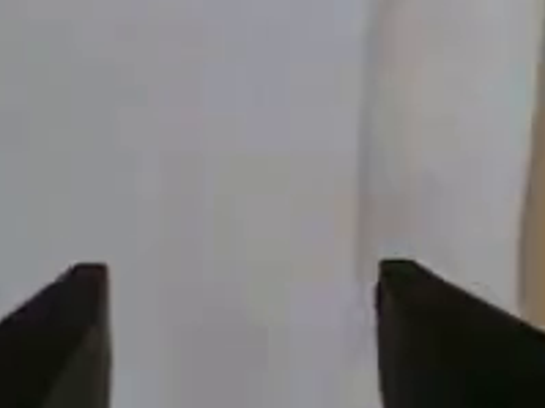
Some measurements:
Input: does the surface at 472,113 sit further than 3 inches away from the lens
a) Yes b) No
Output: a)
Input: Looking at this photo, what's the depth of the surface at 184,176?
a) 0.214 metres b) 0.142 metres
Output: b)
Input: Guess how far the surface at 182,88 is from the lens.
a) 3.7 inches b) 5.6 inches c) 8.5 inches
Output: b)
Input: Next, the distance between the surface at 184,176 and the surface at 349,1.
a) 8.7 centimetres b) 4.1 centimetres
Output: b)
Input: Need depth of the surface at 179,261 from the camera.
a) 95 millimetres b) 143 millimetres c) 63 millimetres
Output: b)
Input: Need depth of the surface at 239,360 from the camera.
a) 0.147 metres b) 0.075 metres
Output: a)
